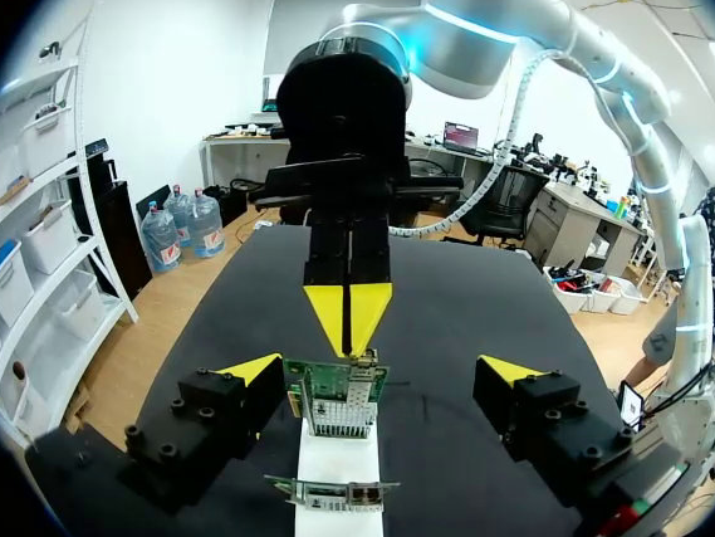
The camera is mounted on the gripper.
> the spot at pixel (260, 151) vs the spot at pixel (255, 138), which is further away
Farther: the spot at pixel (260, 151)
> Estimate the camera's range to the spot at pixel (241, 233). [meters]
2.09 m from the camera.
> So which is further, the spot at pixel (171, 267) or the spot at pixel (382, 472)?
The spot at pixel (171, 267) is more distant.
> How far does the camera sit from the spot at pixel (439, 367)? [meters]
Looks like 0.32 m.
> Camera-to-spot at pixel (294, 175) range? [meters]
Looks like 0.16 m.
